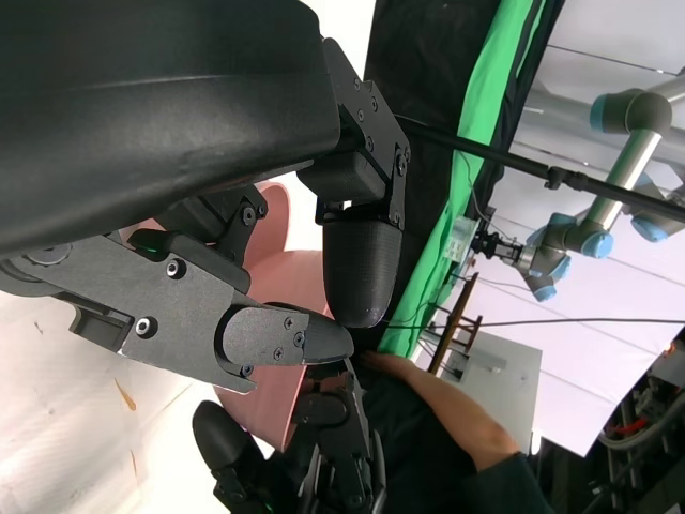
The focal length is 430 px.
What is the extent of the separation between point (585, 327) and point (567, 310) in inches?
4.78

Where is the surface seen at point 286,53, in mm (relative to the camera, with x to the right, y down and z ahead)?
(-12, -39, 80)

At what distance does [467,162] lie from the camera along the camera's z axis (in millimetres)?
827

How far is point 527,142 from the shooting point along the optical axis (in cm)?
181.3

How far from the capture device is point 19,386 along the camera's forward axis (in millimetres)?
232

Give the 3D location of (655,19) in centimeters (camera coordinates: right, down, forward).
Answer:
(105.9, -81.9, 144.9)

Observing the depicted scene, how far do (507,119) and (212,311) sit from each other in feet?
3.590

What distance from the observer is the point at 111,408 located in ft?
1.014

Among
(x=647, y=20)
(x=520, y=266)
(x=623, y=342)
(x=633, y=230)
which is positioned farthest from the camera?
(x=623, y=342)

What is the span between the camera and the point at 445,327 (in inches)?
49.40

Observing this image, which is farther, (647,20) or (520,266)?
(647,20)

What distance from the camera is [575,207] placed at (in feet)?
5.899

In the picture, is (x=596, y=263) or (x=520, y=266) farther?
(x=596, y=263)

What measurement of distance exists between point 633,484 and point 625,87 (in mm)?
3353

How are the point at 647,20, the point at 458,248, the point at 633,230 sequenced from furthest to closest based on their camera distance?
the point at 633,230
the point at 647,20
the point at 458,248

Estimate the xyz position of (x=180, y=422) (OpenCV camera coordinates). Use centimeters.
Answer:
(-16.3, 16.1, 41.0)

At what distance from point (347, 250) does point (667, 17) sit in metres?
1.870

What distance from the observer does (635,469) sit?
11.254 ft

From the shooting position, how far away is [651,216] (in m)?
1.367

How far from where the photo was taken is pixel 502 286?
205.0 centimetres

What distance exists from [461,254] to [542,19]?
61.7 centimetres

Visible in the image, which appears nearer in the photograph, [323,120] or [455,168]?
[323,120]

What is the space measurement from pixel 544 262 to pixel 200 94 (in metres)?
1.316
